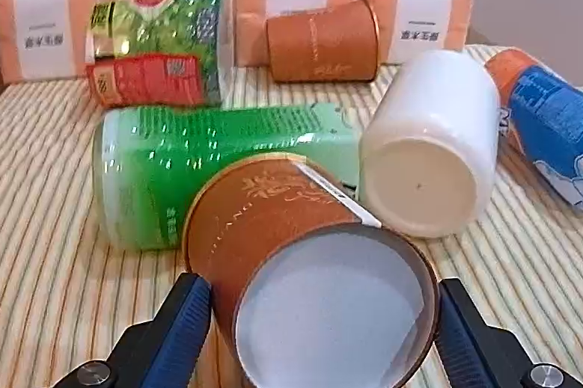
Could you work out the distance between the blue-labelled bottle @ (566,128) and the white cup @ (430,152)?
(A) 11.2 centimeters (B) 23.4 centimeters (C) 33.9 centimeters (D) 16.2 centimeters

A

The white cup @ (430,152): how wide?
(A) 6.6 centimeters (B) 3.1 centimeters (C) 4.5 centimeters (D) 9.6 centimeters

A

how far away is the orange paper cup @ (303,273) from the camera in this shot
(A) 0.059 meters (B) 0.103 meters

B

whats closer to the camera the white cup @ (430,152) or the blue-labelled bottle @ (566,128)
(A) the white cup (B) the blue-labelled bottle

A

